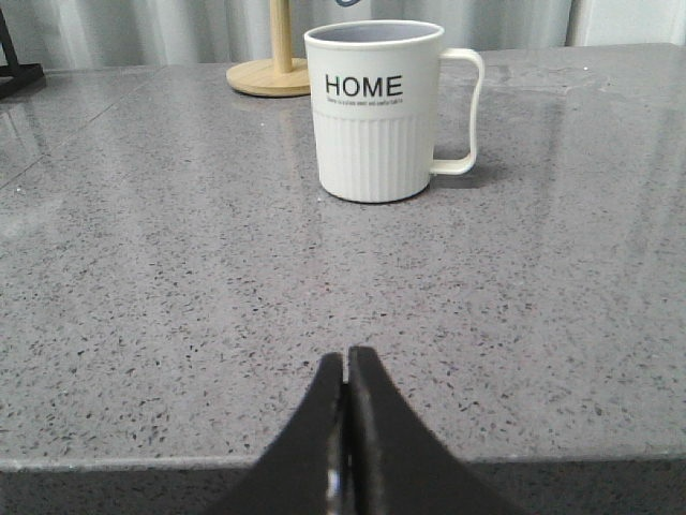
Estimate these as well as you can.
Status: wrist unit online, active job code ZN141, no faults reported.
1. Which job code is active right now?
ZN141
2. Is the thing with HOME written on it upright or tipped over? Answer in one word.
Upright
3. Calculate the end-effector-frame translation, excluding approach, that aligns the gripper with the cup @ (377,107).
That's 2 cm right and 4 cm up.
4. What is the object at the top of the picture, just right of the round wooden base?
It is a white mug with a handle.
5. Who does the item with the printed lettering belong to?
I can't tell from the photo who owns it.
